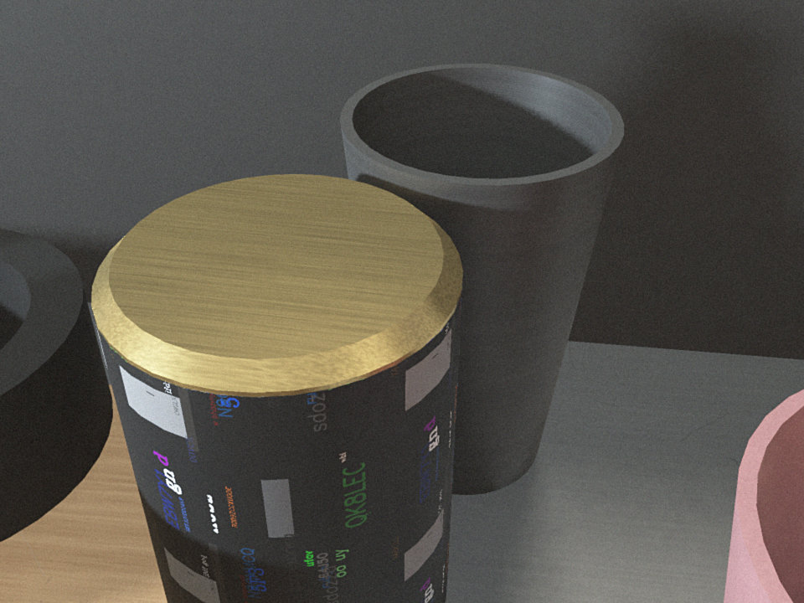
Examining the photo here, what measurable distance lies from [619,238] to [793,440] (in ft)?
1.427

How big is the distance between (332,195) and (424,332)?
0.161 feet

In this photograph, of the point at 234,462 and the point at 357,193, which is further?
the point at 357,193

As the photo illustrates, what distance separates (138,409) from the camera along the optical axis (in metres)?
0.165

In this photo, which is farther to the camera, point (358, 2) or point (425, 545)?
point (358, 2)

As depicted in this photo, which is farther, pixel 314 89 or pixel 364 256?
pixel 314 89

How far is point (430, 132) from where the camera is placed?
25.7cm

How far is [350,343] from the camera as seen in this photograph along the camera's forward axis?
155mm

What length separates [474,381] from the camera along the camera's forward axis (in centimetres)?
23.7

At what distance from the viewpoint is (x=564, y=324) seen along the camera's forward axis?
23.8 centimetres

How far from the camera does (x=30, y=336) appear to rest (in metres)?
0.255

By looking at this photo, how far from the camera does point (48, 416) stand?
0.829ft

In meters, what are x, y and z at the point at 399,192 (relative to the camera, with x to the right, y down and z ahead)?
(0.000, -0.025, 0.204)

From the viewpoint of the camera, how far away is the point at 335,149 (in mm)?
576

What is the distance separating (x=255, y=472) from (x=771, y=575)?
8.8cm

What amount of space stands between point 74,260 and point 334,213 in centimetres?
52.0

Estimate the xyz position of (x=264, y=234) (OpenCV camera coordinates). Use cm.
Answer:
(-2.8, -1.4, 18.3)
